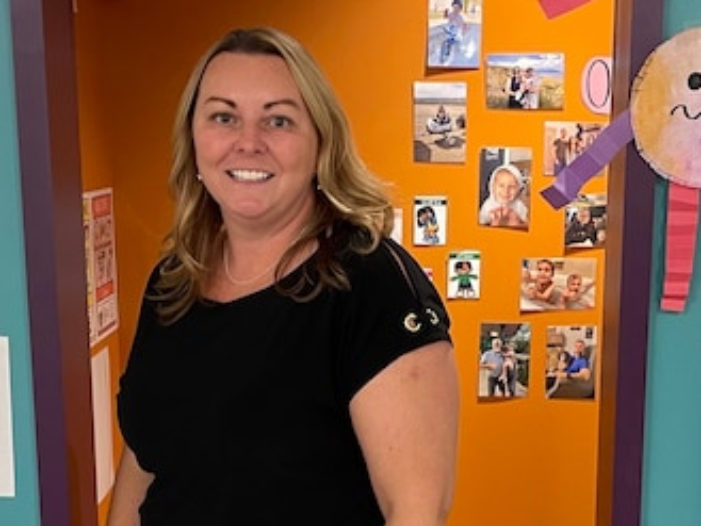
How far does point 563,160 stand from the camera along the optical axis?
3.03 meters

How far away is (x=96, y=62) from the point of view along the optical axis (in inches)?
115

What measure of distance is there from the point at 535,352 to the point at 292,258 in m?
1.68

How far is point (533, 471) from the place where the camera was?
10.1 feet

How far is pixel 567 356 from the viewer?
306 centimetres

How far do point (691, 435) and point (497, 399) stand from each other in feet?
4.90

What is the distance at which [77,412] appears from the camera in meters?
1.72

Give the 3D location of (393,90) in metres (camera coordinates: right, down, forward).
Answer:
(0.10, -0.39, 3.01)

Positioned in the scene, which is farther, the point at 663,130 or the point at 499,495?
the point at 499,495

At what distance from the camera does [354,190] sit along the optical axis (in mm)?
1504

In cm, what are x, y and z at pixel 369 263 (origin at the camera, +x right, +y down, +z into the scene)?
(2, 0, 145)

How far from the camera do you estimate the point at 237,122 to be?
1493 millimetres

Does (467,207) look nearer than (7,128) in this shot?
No

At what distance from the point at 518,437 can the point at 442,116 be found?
775 mm

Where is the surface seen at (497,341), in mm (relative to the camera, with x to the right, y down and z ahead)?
(347, 186, 3064)

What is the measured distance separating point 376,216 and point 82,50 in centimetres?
144

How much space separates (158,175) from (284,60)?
1.57 metres

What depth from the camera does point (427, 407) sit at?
1.40m

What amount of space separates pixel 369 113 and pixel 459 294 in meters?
0.46

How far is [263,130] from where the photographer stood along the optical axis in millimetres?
1486

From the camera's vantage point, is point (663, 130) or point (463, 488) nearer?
point (663, 130)
